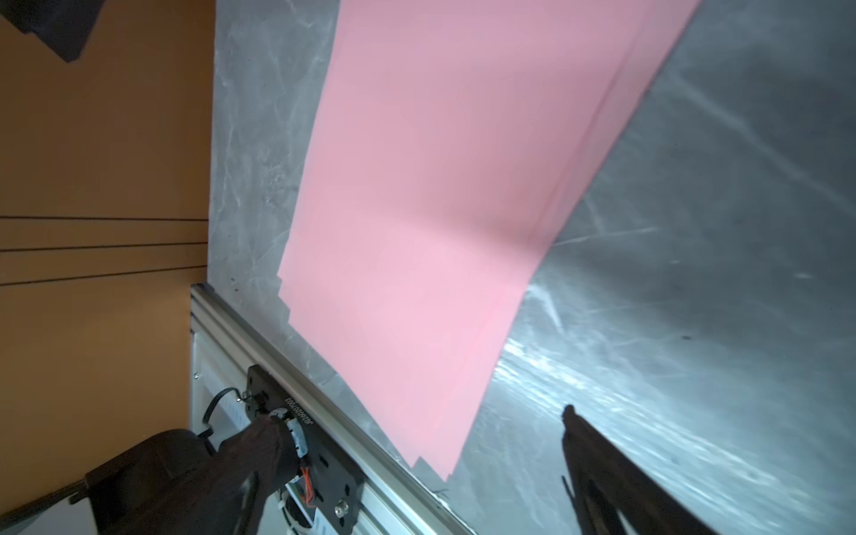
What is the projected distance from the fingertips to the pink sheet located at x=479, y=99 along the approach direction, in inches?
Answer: approximately 5.5 inches
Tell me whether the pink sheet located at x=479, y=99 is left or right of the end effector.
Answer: right
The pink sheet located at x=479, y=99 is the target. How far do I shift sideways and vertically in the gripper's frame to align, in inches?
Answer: right by 1.4 inches, up by 3.5 inches
